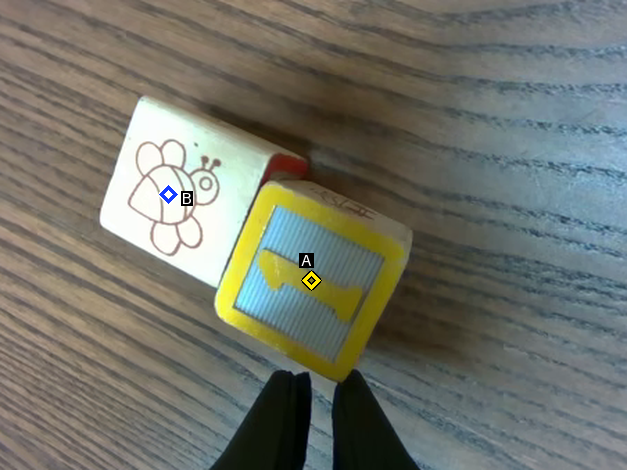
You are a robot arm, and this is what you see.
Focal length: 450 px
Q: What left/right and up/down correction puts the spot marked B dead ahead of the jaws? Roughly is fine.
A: 3 cm to the left and 4 cm up
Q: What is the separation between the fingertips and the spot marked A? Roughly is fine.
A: 3 cm
